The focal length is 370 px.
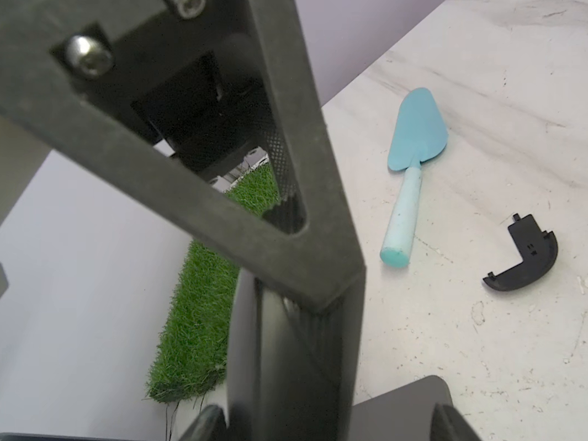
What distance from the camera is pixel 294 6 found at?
0.247 feet

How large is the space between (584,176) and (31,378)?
23.05 inches

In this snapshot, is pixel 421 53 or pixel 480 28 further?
pixel 421 53

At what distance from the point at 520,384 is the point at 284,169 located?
0.732 ft

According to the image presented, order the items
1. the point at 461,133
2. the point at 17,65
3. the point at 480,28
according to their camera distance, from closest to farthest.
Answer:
the point at 17,65 < the point at 461,133 < the point at 480,28

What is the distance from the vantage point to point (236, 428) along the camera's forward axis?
0.08 meters

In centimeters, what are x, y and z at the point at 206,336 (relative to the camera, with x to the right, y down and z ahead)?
(-10.9, 13.9, 49.4)

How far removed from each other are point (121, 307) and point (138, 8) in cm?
55.7

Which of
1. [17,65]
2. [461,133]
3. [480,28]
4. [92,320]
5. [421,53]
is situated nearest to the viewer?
[17,65]

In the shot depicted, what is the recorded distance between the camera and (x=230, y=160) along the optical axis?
0.14 metres

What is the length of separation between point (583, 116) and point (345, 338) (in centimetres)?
30.1

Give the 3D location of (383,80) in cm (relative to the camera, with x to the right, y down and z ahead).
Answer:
(13.0, -18.7, 51.7)

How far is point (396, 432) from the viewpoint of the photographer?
0.26 m

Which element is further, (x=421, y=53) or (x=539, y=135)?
(x=421, y=53)

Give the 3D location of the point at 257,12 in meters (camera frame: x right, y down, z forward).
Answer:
(-0.007, -0.038, 0.074)

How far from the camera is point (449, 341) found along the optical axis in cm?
26.8

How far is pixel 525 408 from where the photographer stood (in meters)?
0.21

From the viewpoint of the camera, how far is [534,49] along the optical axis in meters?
0.33

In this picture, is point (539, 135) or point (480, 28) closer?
point (539, 135)

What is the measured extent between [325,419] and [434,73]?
44.8 cm

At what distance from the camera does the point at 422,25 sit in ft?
1.68

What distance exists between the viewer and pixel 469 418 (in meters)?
0.23

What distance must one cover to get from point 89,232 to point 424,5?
1.967 ft
